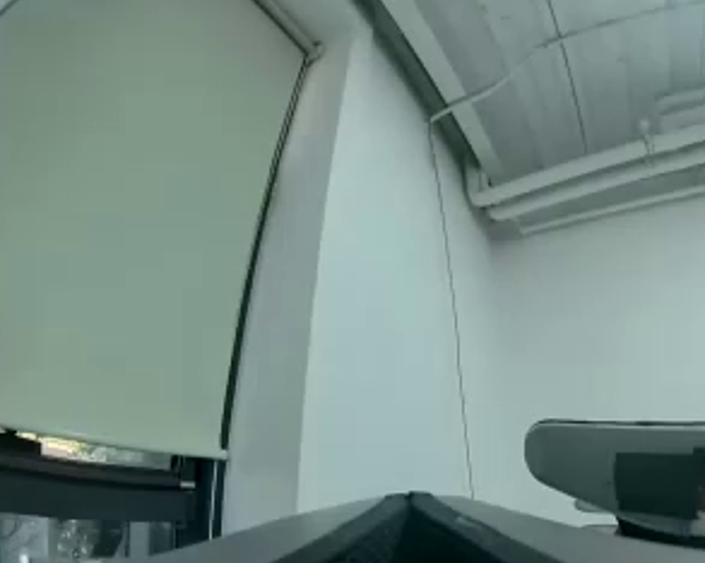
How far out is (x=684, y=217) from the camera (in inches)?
60.40

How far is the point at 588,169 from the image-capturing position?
1542 millimetres

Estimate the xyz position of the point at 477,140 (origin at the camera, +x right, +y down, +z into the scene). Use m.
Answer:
(0.607, -0.716, 1.707)

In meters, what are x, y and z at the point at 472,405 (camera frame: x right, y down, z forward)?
(0.446, 0.462, 1.251)

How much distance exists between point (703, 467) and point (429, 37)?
1.606m

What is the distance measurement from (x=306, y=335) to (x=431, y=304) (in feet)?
1.955

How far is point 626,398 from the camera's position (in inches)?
54.91

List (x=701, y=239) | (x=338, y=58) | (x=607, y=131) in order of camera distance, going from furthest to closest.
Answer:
(x=607, y=131)
(x=701, y=239)
(x=338, y=58)

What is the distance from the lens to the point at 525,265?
2.019m

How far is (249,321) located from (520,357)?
1.546 metres

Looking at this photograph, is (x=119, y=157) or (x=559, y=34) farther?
(x=559, y=34)

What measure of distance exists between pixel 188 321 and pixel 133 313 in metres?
0.112

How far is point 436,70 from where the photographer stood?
1.418m

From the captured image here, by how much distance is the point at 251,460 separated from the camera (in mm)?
639

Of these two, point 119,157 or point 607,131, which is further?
point 607,131

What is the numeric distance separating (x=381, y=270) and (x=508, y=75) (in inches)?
50.73

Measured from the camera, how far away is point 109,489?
53.4 centimetres

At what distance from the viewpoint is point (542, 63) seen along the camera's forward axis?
148.1 cm

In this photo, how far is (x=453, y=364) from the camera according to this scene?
1189 millimetres

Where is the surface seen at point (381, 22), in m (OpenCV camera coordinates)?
(0.098, -1.116, 1.414)

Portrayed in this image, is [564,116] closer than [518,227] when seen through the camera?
Yes

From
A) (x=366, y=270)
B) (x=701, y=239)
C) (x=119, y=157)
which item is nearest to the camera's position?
(x=119, y=157)

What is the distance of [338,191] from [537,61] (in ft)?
4.511
